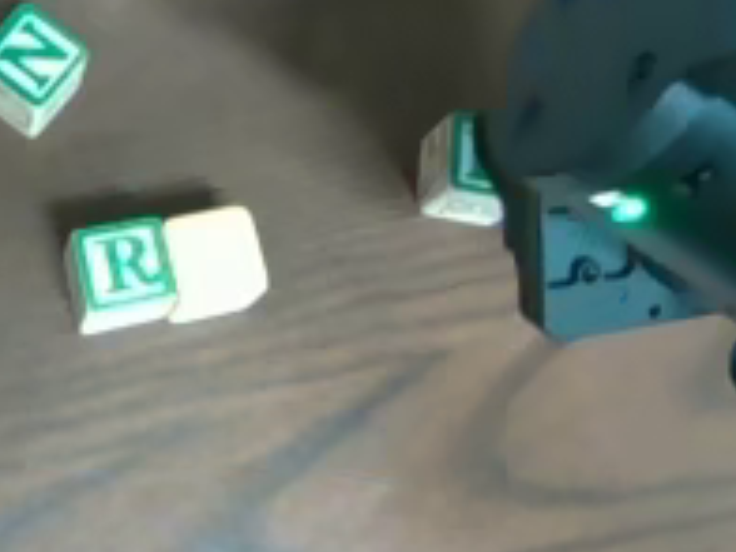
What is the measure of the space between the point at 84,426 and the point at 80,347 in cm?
2.7

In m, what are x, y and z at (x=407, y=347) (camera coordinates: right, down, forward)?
(0.012, 0.025, 0.448)

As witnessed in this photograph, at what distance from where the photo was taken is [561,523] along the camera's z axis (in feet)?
1.48

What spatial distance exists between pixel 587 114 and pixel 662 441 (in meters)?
0.27

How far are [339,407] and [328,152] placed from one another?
0.308 ft

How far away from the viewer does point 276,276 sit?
43.7 cm

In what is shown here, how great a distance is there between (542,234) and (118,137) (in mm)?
184

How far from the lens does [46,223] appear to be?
41.3 cm

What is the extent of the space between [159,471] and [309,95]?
15.0 cm

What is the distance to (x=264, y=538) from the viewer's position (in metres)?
0.41

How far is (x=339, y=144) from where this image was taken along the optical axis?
18.02 inches

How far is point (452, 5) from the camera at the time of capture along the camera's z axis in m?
0.49

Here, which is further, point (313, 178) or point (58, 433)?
point (313, 178)

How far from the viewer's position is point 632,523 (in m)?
0.46

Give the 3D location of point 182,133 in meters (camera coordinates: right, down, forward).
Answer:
(-0.068, -0.052, 0.438)

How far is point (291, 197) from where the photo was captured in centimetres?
44.6

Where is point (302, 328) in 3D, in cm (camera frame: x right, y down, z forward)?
(-2.5, 1.8, 43.6)

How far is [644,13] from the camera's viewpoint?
224mm

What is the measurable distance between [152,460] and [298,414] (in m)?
0.05
